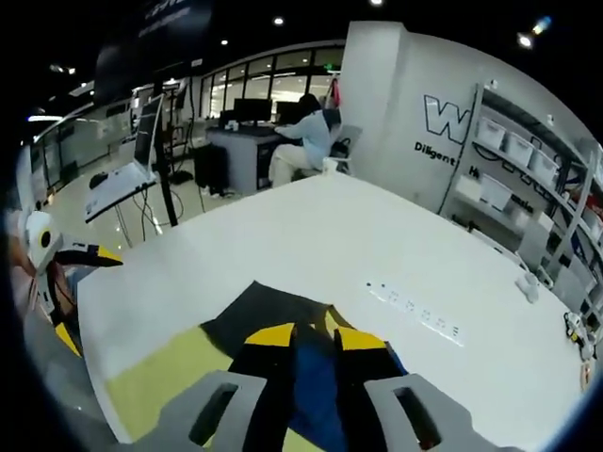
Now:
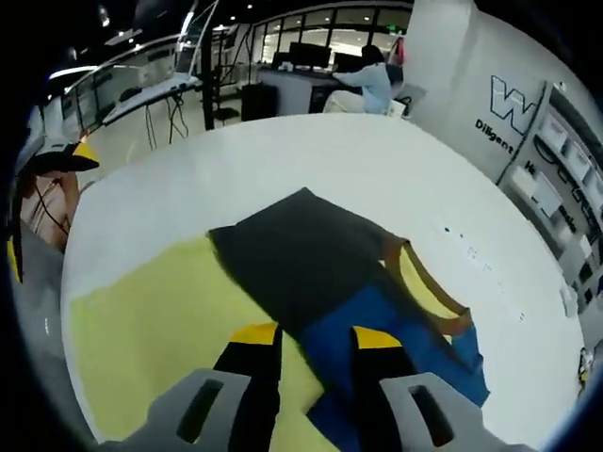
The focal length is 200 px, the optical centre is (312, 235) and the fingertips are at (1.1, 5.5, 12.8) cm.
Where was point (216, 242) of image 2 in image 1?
[207, 331]
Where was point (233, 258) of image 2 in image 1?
[222, 340]
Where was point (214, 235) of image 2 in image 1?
[204, 327]
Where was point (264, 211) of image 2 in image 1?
[232, 305]
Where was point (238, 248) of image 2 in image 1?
[224, 332]
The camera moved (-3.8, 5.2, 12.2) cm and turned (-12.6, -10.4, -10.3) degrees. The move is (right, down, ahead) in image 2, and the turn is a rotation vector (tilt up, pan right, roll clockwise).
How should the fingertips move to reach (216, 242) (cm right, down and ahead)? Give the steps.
In image 1: (207, 331)
Lens distortion: too large to triangulate
Depth by eye ~ 18.2 cm
Right of the camera ~ -9.6 cm
Down from the camera ~ 0.7 cm
From the fingertips = (right, down, depth) - fingertips = (-9.6, 0.7, 18.2) - (1.1, 5.5, 12.8) = (-10.7, -4.8, 5.4) cm
Between the fingers? no
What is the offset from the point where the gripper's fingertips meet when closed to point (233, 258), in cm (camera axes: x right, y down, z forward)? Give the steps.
In image 1: (222, 340)
Lens distortion: too large to triangulate
Depth by eye ~ 17.9 cm
Right of the camera ~ -7.6 cm
Down from the camera ~ 2.2 cm
From the fingertips = (right, down, depth) - fingertips = (-7.6, 2.2, 17.9) - (1.1, 5.5, 12.8) = (-8.7, -3.3, 5.1) cm
Between the fingers? no
